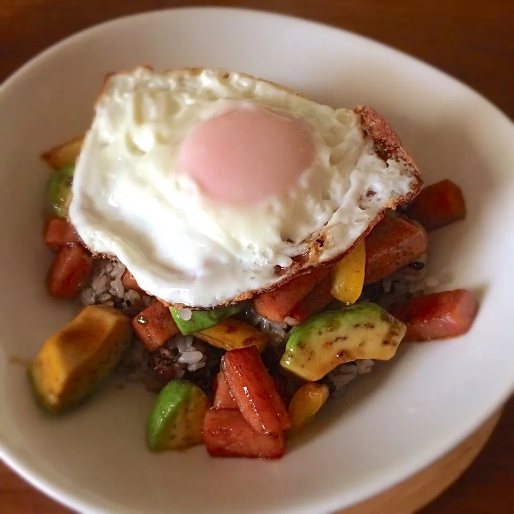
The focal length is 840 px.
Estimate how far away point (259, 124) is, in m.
0.28
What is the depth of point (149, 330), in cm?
28.2
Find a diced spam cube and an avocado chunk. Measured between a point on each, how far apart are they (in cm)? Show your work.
Diced spam cube: at (437, 315), depth ≈ 27.1 cm
Avocado chunk: at (341, 339), depth ≈ 26.9 cm
Difference in the image plane ≈ 3.2 cm
Depth difference = 27.1 - 26.9 = 0.2 cm
Total distance = √(difference in the image plane² + depth difference²) = √(3.2² + 0.2²) = 3.2 cm
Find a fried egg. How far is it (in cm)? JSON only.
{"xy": [229, 182], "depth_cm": 26.8}
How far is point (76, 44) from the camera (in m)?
0.33
